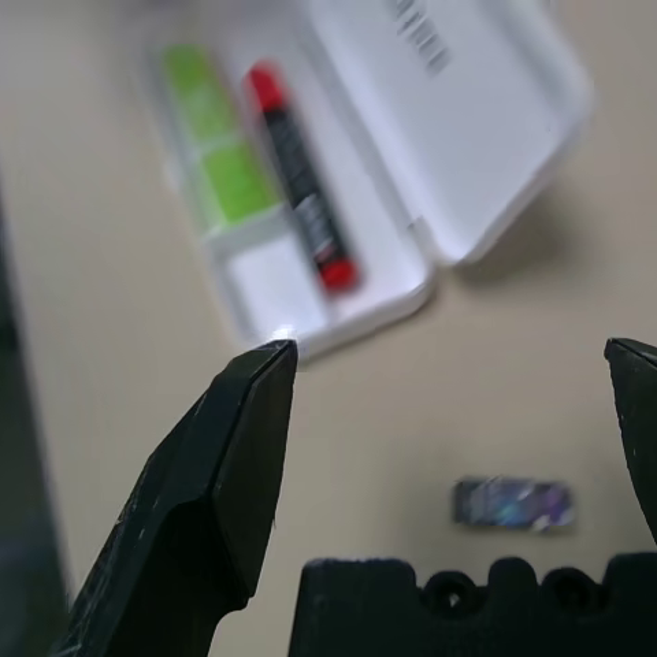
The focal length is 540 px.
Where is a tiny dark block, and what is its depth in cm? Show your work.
Pixel: (516, 501)
Endpoints: (451, 498), (576, 509)
Size in pixels = sqrt((576 - 451)^2 + (509 - 498)^2) = 125 px
Physical size ≈ 4.7 cm
Depth = focal length * physical size / size in pixels = 540 * 4.7 / 125 = 20.3 cm
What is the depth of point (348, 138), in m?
0.257
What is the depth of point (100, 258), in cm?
24.0
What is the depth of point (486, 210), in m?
0.201
